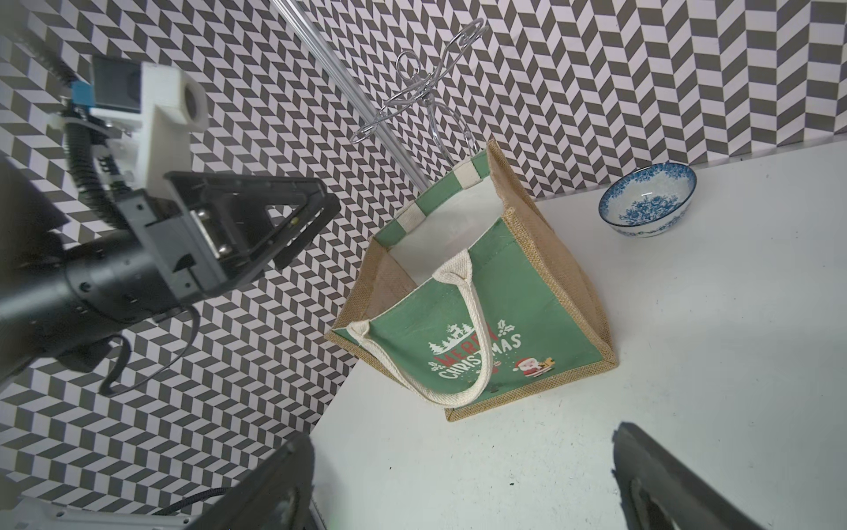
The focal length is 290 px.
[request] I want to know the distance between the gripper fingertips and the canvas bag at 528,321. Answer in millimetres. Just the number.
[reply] 235
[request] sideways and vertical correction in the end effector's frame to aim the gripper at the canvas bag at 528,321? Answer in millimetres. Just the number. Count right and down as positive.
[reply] [86, 91]
